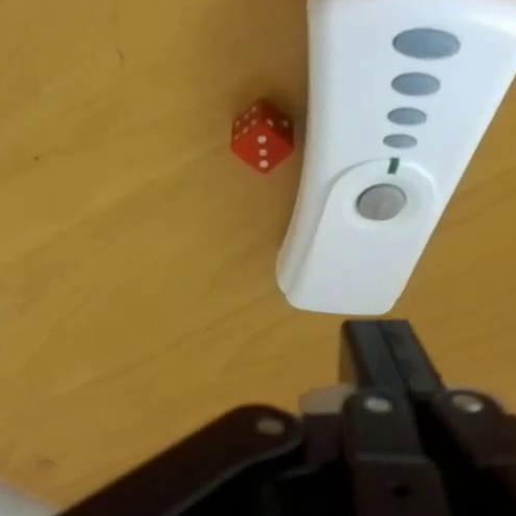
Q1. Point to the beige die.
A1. I can't spot any beige die.

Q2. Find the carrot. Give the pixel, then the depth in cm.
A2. I can't see the carrot here.

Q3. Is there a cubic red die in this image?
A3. Yes.

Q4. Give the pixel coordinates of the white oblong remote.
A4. (399,128)

